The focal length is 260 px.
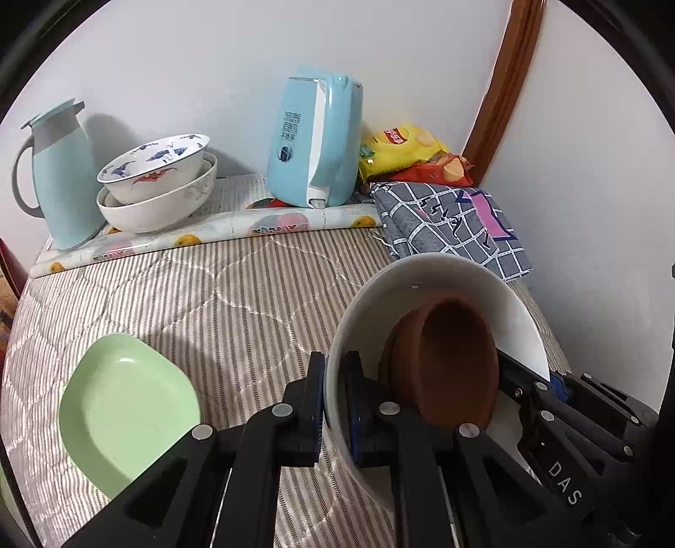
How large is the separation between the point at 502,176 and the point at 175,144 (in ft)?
2.29

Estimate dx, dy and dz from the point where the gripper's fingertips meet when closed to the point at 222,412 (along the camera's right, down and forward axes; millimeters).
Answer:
(-97, 70, 67)

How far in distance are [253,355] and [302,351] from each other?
1.90 inches

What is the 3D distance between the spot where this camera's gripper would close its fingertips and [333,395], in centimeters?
4.9

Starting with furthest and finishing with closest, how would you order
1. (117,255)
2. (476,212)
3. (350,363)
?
(476,212) > (117,255) > (350,363)

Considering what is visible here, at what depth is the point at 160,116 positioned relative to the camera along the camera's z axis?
0.29 meters

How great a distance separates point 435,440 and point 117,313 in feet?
1.08

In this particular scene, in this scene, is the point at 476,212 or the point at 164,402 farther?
the point at 476,212

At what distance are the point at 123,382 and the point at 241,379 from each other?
0.12 meters

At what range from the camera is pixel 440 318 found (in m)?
0.12

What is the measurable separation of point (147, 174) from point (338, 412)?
0.31 meters

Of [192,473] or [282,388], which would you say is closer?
[192,473]

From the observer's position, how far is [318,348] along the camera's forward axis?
254 millimetres

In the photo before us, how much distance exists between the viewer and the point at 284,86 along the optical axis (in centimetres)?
33.0

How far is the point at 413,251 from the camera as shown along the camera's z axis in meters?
0.33

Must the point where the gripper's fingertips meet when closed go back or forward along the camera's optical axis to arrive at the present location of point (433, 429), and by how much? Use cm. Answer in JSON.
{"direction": "back", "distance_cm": 6.0}

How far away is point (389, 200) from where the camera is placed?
1.077 feet

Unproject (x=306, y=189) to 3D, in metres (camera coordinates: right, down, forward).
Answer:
(-0.039, -0.146, 0.345)

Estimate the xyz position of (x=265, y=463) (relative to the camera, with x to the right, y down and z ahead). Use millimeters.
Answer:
(-17, 44, 54)

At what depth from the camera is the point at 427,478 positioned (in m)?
0.05

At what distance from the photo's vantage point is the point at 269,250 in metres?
0.32

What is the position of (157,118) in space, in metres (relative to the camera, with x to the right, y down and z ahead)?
(-0.296, -0.295, 0.286)

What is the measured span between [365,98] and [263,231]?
0.33 meters

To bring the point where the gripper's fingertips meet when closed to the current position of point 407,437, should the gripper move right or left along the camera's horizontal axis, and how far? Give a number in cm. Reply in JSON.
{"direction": "right", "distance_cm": 2.2}

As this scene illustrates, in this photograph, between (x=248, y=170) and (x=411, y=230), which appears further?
(x=248, y=170)

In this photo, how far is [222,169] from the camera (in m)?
0.41

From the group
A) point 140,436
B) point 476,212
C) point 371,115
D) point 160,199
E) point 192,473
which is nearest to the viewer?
point 192,473
